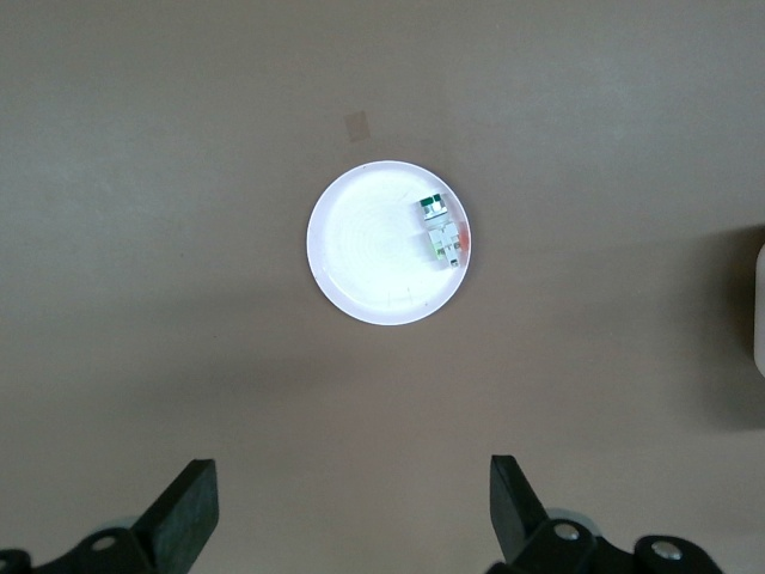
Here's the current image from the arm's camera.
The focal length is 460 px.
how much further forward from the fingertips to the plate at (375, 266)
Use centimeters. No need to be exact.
39
